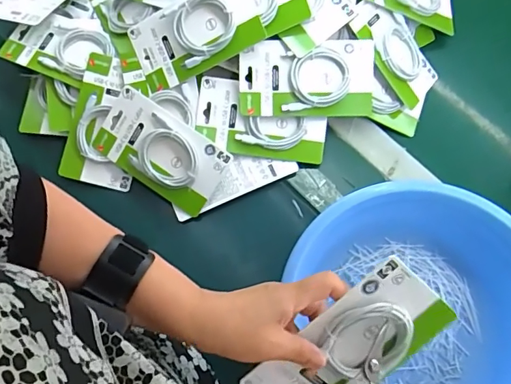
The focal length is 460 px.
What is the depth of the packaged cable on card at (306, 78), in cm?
63.7
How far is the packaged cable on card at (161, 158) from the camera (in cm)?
63.5
